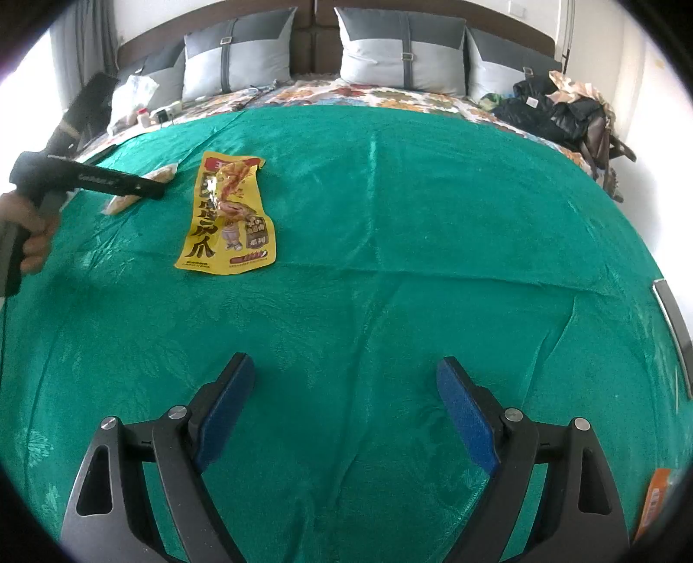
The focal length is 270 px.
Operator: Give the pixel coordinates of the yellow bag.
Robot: (230, 217)
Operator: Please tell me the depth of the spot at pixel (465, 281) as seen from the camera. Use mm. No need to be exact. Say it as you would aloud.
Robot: one hundred fifty-three millimetres
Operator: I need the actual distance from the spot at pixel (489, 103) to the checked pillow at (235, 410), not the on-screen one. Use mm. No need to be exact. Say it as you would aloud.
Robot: checked pillow not visible
